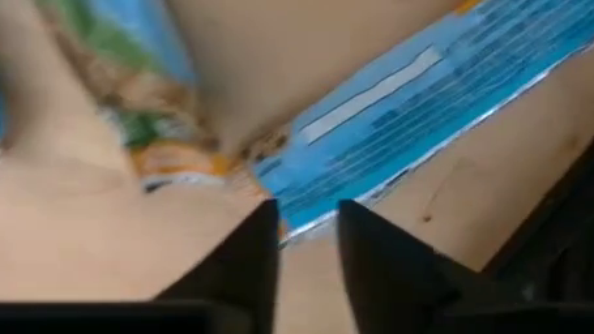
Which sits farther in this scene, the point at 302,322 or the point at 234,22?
the point at 302,322

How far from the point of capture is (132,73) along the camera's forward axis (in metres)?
0.13

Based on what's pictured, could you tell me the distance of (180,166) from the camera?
0.476 feet

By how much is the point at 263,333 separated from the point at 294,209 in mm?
70

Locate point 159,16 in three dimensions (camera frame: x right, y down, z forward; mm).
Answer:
(-41, -45, 121)

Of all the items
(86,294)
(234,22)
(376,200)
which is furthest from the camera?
(86,294)

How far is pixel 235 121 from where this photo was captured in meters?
0.14

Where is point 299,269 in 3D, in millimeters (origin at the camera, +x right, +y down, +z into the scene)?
(1, 44, 186)

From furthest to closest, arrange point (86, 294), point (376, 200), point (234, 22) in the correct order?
1. point (86, 294)
2. point (376, 200)
3. point (234, 22)

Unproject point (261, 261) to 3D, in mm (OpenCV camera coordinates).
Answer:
(-6, 16, 72)

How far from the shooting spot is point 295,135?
141mm

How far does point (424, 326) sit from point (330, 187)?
78mm

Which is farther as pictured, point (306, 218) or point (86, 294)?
point (86, 294)

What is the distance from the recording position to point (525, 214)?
170 millimetres

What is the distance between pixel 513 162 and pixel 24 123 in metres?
0.17

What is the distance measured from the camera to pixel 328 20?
12.4 centimetres

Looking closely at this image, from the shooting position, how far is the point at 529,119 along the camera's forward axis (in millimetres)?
145

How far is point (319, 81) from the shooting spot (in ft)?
0.45

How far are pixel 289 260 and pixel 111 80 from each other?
0.337 feet

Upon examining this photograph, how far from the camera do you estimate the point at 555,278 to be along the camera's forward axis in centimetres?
16.9

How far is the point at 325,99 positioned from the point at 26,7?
0.318ft

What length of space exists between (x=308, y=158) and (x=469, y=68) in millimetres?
56

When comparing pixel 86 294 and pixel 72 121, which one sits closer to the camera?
pixel 72 121
